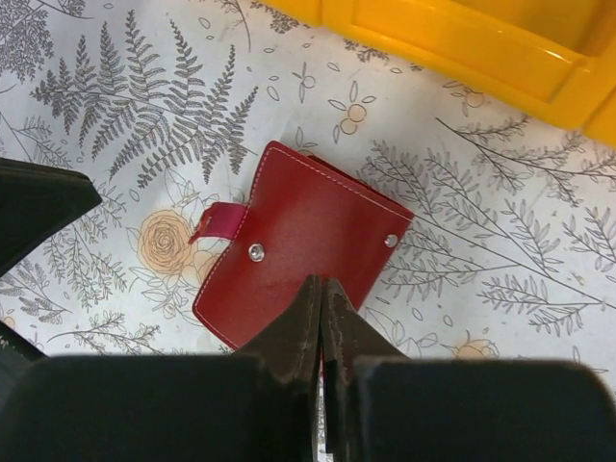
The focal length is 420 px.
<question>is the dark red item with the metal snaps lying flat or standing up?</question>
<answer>lying flat</answer>
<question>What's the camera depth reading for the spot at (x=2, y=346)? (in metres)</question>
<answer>0.292 m</answer>
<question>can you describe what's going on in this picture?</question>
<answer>a dark red, leather-looking item with two silver snaps and a pinkish tab lies on a pale surface printed with plants. part of a yellow plastic container is at the top right. black gripper parts come in from the bottom, and there are other dark objects at the left edge.</answer>
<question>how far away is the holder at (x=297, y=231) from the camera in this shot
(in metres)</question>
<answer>0.202 m</answer>
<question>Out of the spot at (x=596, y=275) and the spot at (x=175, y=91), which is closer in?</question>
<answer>the spot at (x=596, y=275)</answer>
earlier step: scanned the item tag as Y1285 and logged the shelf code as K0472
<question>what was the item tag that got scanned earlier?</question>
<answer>the item tag was scanned as Y1285.</answer>
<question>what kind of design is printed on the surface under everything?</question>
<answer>it has grey fern-like sprigs and leaves with some tan round flower shapes on a pale background.</answer>
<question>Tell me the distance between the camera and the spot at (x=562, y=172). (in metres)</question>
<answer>0.189 m</answer>
